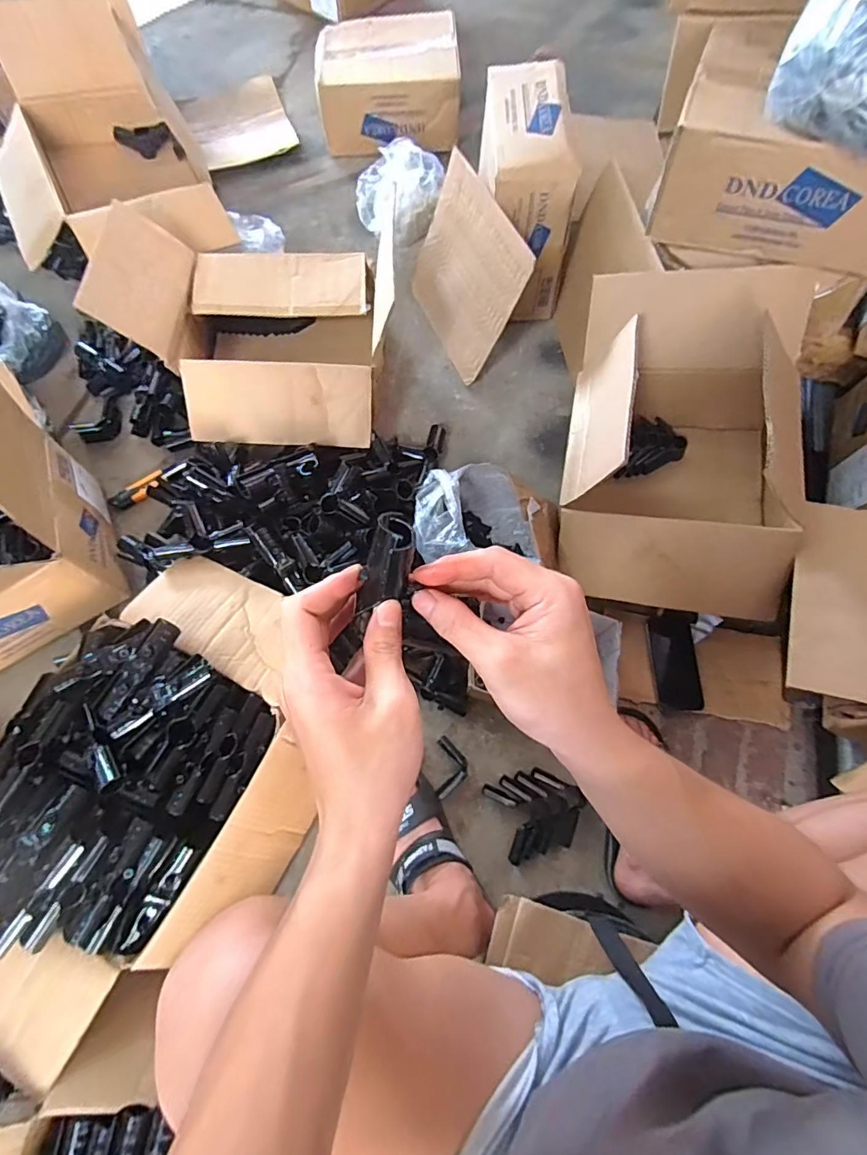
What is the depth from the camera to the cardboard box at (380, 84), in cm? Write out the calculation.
Edges: (314, 78), (461, 78)
Physical size across the line of sight ≈ 35.4 cm
Size in the image = 461 − 314 = 147 px
Focal length ≈ 490 px
Depth = focal length × physical size ÷ size in the image = 490 × 35.4 ÷ 147 = 118.0 cm
